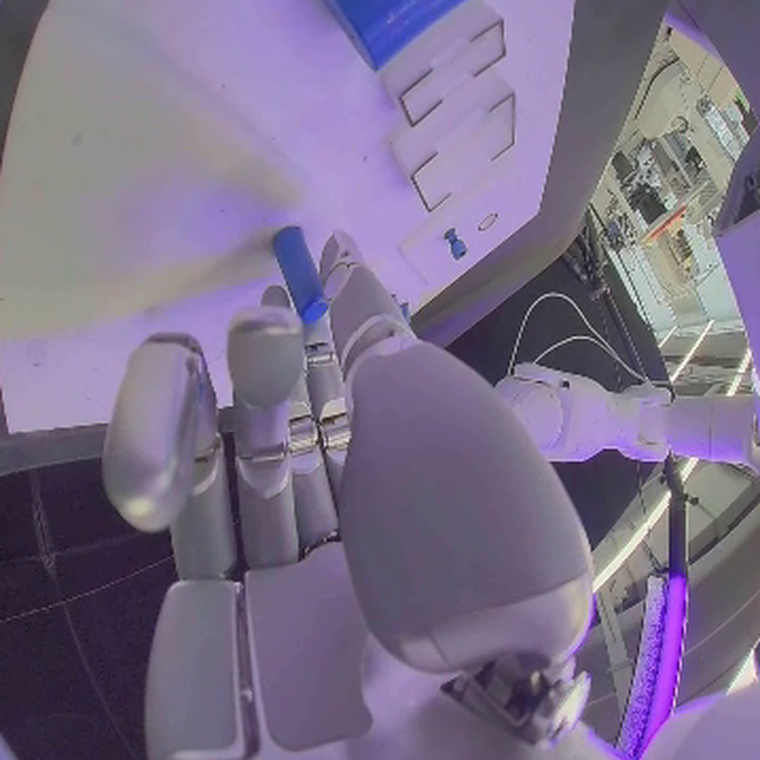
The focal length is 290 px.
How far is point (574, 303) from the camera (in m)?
0.682
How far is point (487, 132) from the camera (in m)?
0.132
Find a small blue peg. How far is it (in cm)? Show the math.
Position in the image: (297, 272)
Opposite edges: (283, 230), (317, 319)
Size in the image = sqrt((317 - 283)^2 + (319 - 230)^2) = 95 px
Real size ≈ 4.2 cm
Distance = focal length * real size / size in the image = 290 * 4.2 / 95 = 12.8 cm
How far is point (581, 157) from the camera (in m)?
0.254
